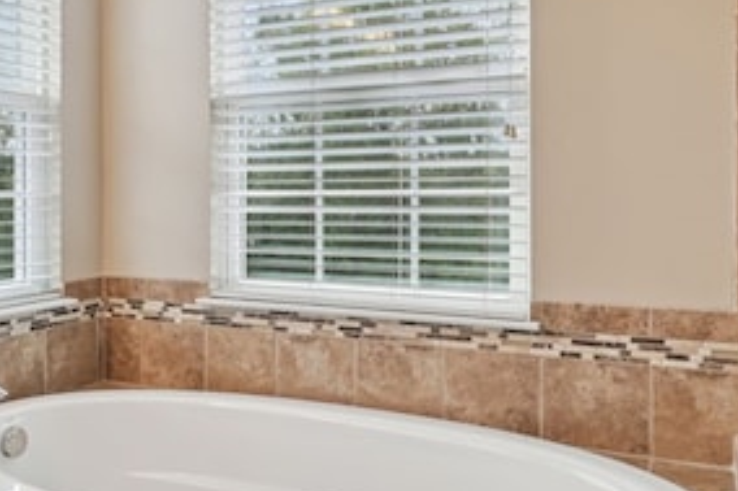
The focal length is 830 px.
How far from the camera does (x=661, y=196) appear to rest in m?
2.26

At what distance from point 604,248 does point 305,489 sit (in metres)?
1.05

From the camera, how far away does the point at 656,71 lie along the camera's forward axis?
2252 millimetres

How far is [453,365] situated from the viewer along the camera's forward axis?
2.42 metres

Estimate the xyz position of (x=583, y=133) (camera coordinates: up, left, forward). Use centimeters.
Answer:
(30, -55, 233)

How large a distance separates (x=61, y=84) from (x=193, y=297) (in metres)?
0.84

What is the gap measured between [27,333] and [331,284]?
3.22ft

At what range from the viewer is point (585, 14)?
7.57 feet

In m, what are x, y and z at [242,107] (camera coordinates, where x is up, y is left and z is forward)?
(0.45, 0.42, 2.70)

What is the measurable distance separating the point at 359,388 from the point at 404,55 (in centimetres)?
100

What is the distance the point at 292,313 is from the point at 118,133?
36.4 inches

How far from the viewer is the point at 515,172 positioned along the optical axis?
241cm

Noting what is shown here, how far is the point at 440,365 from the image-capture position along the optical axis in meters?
2.43

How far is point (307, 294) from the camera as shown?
2637mm

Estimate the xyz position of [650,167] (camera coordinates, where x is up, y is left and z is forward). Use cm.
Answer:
(20, -70, 227)

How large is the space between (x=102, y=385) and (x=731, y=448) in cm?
192

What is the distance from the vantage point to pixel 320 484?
2340 millimetres

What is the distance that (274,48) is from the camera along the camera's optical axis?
265 cm
